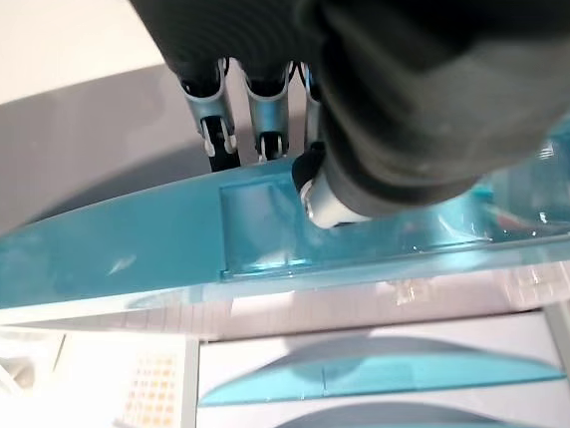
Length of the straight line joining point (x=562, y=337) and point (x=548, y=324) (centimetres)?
I get 1.9 centimetres.

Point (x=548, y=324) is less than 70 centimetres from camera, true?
yes

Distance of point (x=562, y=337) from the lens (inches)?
It's 13.5 inches away.

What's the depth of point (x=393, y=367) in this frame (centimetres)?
I'd estimate 35.5 centimetres.

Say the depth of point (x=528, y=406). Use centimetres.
It's about 31.0 centimetres away.

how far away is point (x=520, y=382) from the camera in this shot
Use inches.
12.8 inches, roughly.

